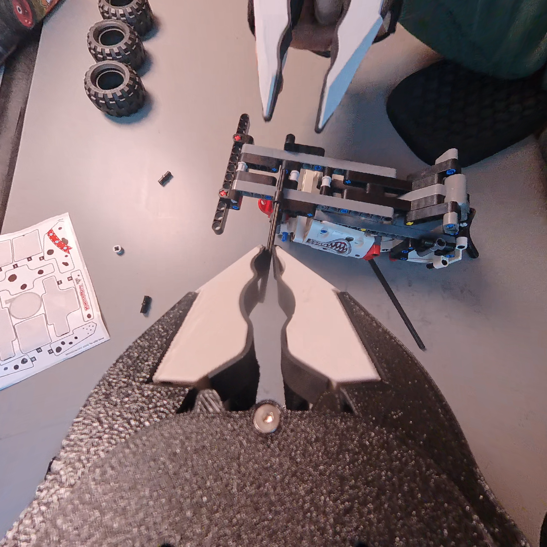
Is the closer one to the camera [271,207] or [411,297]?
[271,207]

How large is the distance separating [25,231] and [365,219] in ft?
1.02

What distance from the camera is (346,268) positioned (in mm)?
228

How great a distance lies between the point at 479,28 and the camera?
223 millimetres

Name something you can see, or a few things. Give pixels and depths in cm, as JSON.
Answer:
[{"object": "thin black axle", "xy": [275, 213], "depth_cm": 15.6}, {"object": "half-built Lego chassis", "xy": [340, 195], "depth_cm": 17.4}]

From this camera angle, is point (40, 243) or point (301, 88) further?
point (301, 88)

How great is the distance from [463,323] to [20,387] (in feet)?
1.30

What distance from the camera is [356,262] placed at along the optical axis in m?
0.23

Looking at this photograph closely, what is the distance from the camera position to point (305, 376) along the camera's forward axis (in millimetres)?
69

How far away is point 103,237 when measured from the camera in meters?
0.22

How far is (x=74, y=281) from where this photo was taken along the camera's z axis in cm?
21.1

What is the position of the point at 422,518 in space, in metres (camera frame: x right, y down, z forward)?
(0.025, 0.042, 0.039)

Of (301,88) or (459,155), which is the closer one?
(459,155)

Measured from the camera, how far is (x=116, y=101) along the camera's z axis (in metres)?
0.23

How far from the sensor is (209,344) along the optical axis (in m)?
0.07

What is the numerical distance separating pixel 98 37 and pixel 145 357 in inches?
14.48

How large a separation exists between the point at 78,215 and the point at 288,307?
245mm

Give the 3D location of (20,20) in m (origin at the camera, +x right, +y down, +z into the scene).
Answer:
(-0.285, -0.284, 0.258)
